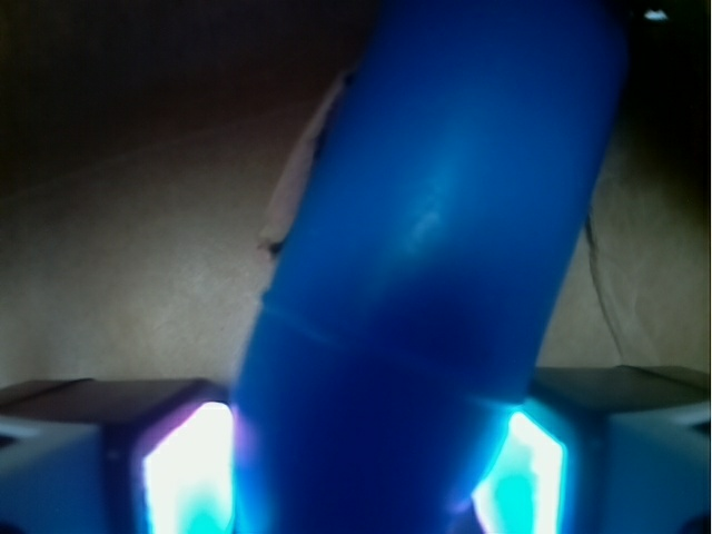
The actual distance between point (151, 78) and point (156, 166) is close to 0.7 inches.
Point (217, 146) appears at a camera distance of 2.8 inches.
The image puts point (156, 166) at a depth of 2.8 inches.
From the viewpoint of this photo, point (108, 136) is 2.7 inches away.
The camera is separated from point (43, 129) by 2.7 inches.
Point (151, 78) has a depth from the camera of 2.7 inches.
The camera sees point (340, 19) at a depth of 2.7 inches.
